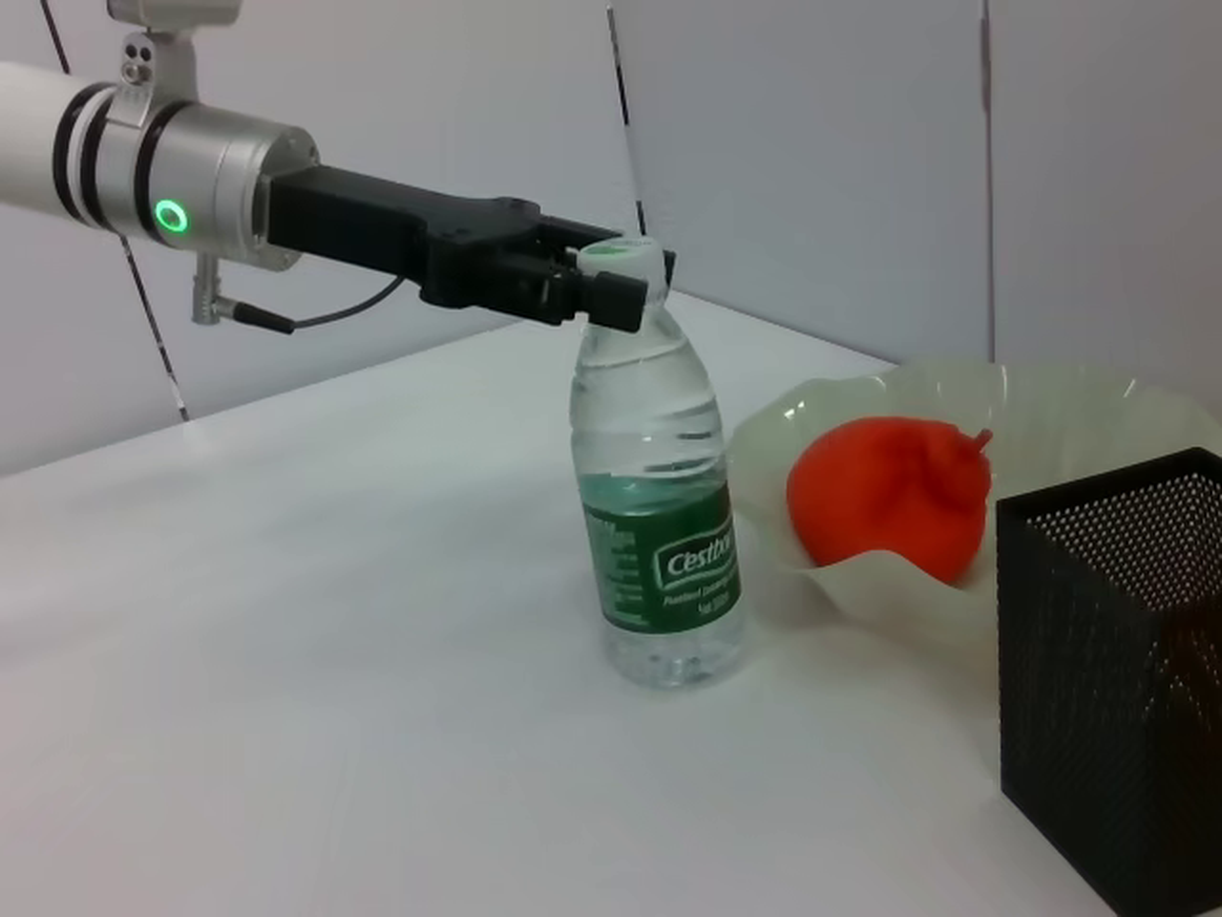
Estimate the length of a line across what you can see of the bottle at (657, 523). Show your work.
True size: about 18.3 cm
Edge pixels: (622, 238), (678, 686)
Apparent size = sqrt((678 - 622)^2 + (686 - 238)^2) = 451 px
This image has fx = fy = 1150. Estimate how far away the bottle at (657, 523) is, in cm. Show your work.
Distance = focal length * true size / apparent size = 1150 * 18.3 / 451 = 46.7 cm
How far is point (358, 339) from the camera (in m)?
0.936
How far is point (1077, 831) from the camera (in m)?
0.357
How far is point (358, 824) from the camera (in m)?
0.437
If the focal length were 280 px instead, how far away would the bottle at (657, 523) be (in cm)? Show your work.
Distance = focal length * true size / apparent size = 280 * 18.3 / 451 = 11.4 cm
